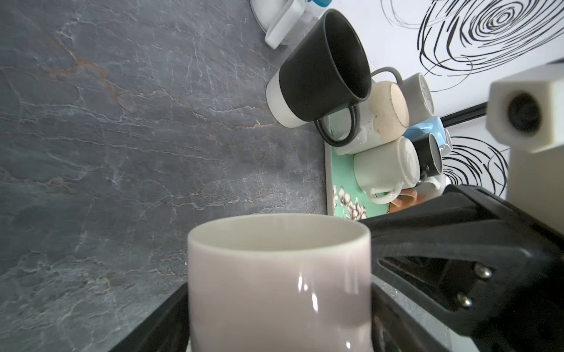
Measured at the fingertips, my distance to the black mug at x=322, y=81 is 170 millimetres.
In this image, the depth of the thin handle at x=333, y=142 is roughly 245 millimetres.
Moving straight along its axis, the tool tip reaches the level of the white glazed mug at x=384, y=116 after 220 millimetres.
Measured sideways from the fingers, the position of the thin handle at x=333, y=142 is 70 millimetres to the right.
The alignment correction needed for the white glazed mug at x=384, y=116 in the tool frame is 151 millimetres to the right and 37 millimetres up.
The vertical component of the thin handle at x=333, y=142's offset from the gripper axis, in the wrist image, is 16 millimetres up.
